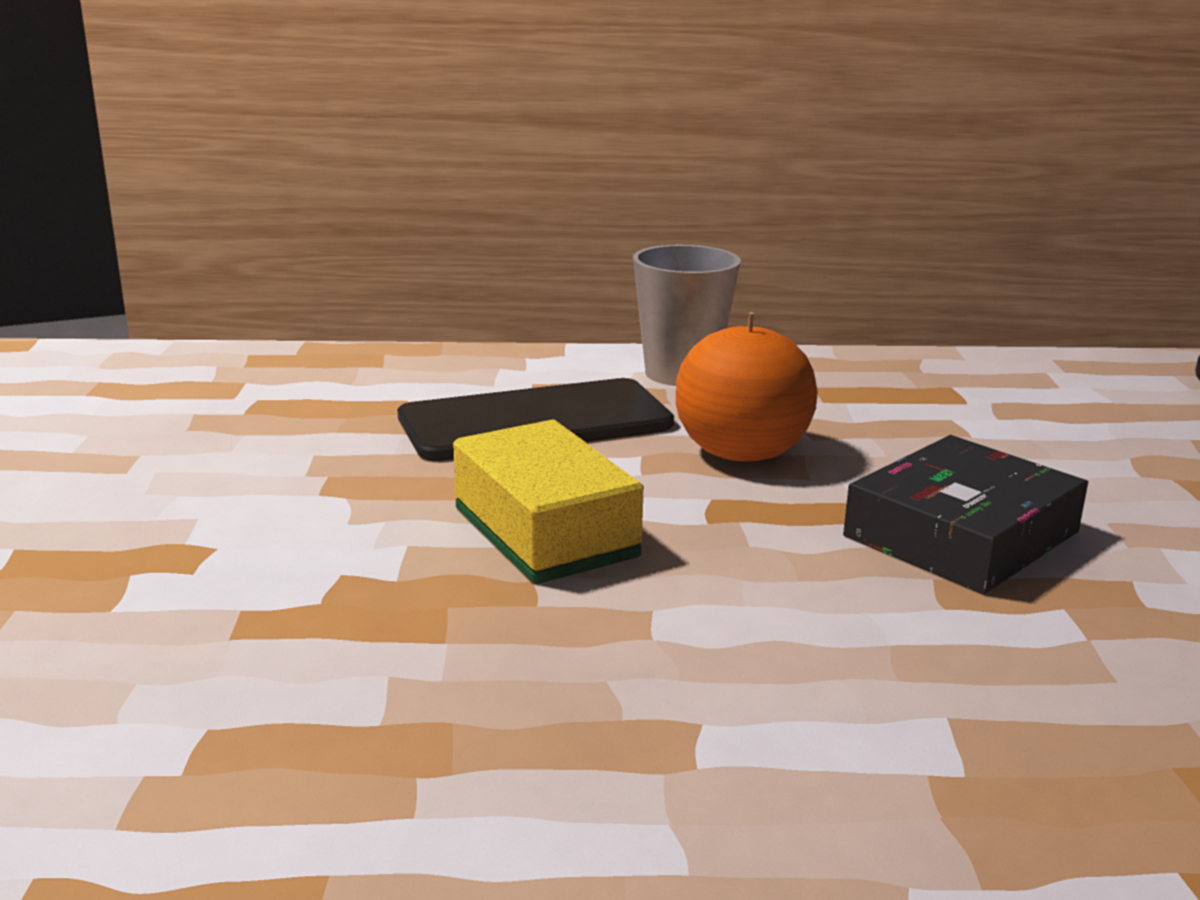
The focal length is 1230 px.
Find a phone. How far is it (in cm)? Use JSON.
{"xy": [511, 408], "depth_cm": 70.9}
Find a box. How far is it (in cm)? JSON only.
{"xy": [965, 511], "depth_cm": 55.2}
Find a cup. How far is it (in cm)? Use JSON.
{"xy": [681, 302], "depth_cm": 74.0}
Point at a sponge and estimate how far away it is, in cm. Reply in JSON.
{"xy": [548, 500], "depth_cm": 53.4}
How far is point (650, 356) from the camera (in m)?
0.771
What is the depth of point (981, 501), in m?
0.562
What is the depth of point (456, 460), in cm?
59.5
